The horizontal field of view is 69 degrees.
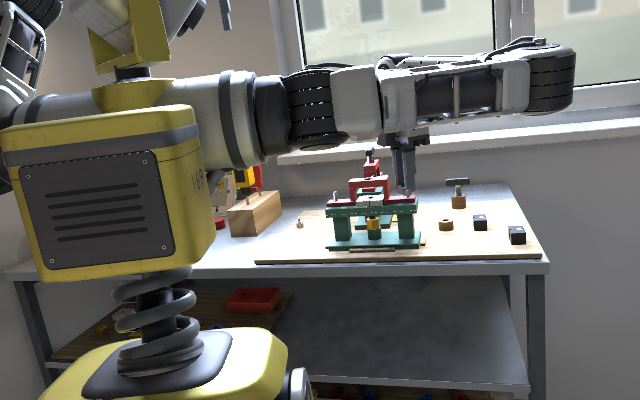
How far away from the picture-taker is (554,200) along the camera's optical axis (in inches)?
52.83

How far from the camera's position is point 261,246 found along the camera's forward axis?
41.87 inches

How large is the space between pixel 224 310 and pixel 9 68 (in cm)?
83.2

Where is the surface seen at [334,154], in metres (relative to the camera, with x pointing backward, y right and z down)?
(-1.410, 0.044, -0.138)

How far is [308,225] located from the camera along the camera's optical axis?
1.137m

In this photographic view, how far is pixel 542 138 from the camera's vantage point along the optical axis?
1.252 metres

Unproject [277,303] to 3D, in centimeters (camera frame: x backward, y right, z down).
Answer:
(-130.9, -12.0, 29.2)

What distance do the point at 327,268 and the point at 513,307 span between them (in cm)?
83.8

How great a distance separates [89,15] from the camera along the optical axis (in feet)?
1.801

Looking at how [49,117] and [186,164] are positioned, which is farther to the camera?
[49,117]

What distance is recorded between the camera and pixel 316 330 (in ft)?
3.806

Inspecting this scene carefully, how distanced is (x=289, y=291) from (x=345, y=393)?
0.334 meters

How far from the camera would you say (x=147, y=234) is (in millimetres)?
461

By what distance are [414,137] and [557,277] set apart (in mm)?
861

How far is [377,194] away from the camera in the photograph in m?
1.017

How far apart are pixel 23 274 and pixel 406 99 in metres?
1.019

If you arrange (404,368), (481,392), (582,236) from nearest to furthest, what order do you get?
1. (404,368)
2. (481,392)
3. (582,236)

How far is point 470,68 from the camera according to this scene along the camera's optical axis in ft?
1.870

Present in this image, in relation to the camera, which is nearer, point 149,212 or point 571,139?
point 149,212

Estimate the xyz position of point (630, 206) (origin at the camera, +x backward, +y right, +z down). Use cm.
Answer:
(-129.6, 86.6, 1.8)

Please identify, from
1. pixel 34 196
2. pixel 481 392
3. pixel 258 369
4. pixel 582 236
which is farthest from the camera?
pixel 582 236

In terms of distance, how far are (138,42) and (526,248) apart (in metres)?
0.700

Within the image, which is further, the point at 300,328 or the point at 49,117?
the point at 300,328
